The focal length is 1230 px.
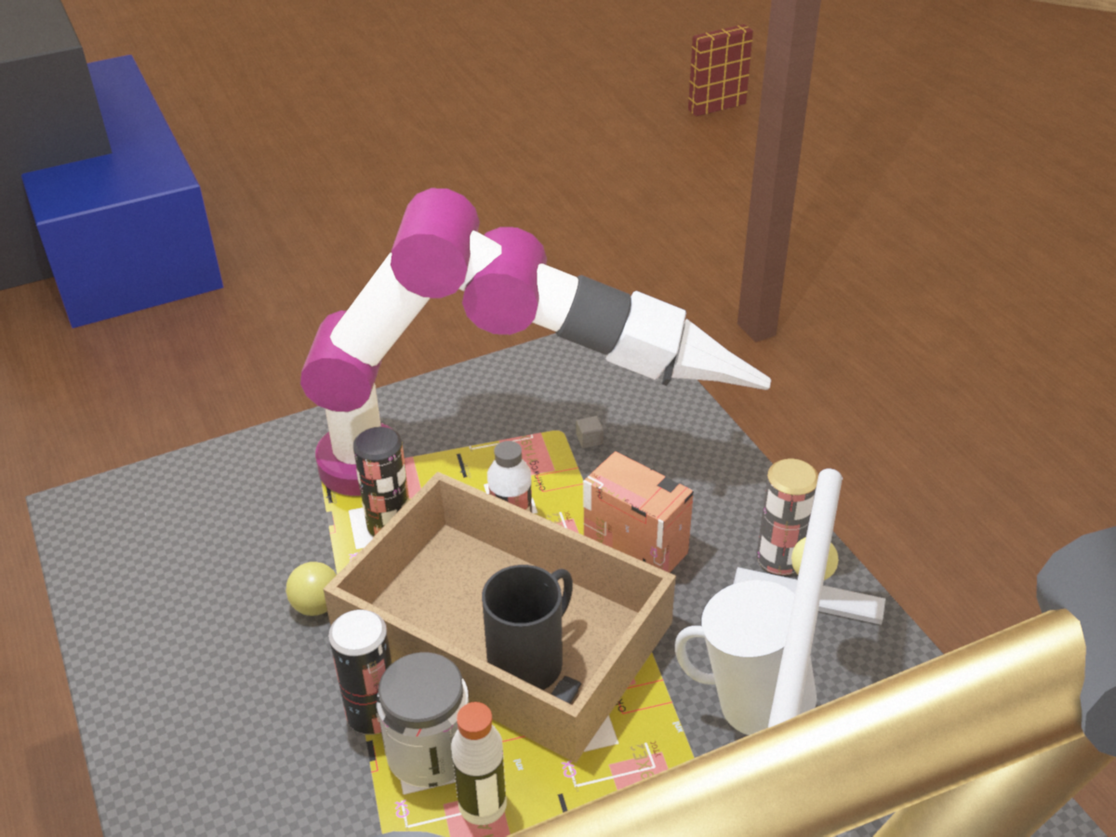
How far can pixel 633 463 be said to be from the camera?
1355 millimetres

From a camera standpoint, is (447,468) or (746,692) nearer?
(746,692)

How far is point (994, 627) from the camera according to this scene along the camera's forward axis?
2145mm

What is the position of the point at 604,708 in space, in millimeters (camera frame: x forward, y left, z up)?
(1209, -46, -284)

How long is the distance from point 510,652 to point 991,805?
569 millimetres

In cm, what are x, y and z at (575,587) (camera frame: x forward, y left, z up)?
(134.9, -1.9, -18.5)

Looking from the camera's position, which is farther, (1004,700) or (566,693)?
(566,693)

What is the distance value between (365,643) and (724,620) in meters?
0.329

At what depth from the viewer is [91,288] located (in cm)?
277.4

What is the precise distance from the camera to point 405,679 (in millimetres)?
1131

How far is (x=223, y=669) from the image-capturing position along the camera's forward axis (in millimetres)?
1277

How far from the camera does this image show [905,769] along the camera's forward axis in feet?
2.108

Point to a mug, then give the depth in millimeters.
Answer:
(521, 604), 1267 millimeters

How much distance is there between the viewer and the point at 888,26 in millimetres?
3966

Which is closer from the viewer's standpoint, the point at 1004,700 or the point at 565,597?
the point at 1004,700

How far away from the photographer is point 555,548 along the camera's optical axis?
1.333 metres

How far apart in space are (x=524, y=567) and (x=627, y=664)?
140 millimetres

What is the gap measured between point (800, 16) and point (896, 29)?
1889mm
